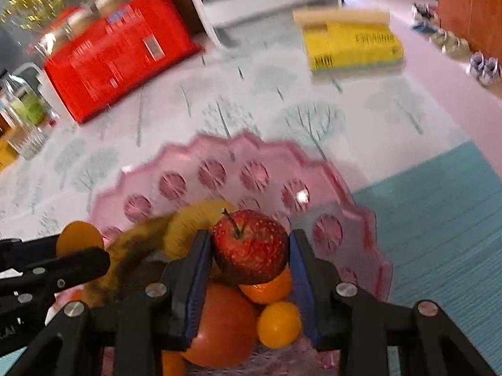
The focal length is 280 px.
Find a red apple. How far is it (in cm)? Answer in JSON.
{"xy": [249, 242], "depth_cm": 11.2}
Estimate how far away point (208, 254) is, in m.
0.109
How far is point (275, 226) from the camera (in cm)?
12.1
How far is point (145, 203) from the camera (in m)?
0.267
